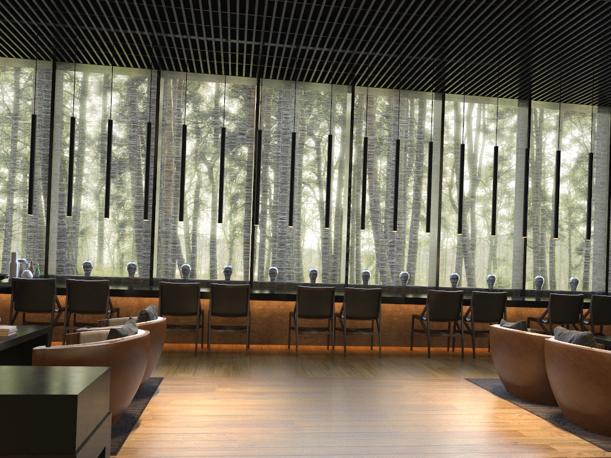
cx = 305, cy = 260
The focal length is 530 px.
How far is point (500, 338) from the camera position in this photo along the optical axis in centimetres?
449

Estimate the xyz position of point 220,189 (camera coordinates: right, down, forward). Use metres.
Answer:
(-1.11, -0.93, 6.92)

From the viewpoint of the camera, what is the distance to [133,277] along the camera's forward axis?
7981mm

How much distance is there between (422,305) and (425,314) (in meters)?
0.34

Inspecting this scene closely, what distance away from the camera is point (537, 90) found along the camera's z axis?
837cm

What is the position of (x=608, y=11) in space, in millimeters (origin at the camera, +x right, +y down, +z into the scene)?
(3307, -2712, 5757)

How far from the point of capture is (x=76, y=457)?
2.12m

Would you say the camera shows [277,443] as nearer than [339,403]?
Yes

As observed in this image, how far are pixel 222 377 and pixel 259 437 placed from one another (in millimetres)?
1711

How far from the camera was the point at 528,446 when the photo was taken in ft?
10.7

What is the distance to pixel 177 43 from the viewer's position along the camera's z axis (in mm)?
7258

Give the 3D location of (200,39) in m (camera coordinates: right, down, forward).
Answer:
(-1.39, -2.91, 6.95)

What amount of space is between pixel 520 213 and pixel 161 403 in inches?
274

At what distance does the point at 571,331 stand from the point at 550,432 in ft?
2.33

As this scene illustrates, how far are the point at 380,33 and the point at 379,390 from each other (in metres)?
4.35

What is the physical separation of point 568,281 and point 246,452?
7628mm

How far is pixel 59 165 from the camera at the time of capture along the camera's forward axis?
784 centimetres

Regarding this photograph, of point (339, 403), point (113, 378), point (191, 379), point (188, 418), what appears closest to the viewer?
point (113, 378)

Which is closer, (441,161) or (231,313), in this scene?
(231,313)

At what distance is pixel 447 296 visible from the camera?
647 cm

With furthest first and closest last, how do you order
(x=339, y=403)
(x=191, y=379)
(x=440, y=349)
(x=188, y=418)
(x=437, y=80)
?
(x=437, y=80) → (x=440, y=349) → (x=191, y=379) → (x=339, y=403) → (x=188, y=418)

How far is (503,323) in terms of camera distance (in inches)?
184

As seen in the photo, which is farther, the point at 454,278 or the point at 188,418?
the point at 454,278
